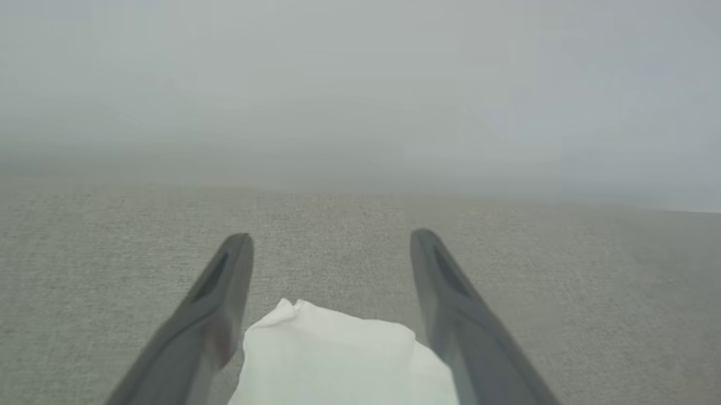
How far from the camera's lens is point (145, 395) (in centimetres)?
6.3

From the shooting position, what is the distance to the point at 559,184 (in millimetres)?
603

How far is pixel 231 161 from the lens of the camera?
18.39 inches

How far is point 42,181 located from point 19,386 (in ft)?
0.551

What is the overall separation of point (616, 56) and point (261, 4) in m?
0.393

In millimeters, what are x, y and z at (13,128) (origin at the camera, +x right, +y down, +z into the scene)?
(-357, -76, 394)

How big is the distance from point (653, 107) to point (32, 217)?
67.5 cm

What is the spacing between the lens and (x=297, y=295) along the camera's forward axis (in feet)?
0.836

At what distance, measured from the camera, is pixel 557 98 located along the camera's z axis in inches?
19.16

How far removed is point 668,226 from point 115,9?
573 millimetres

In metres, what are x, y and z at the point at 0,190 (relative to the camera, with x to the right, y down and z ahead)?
(-0.260, -0.009, 0.275)

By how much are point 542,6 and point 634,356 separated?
329mm

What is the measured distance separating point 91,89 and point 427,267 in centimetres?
42.0

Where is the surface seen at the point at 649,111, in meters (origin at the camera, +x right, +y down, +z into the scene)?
(0.382, -0.121, 0.529)

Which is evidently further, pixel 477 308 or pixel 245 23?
pixel 245 23

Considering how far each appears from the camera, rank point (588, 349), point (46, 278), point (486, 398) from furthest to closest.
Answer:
1. point (588, 349)
2. point (46, 278)
3. point (486, 398)

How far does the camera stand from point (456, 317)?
7.8cm

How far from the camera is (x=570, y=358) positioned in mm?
263

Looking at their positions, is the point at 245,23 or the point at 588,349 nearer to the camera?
the point at 588,349

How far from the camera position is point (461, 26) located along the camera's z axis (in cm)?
40.1

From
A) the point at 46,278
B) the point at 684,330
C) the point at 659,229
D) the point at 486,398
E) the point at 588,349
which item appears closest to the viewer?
the point at 486,398

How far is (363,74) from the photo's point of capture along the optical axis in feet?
1.375

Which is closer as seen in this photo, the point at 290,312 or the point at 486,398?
the point at 486,398
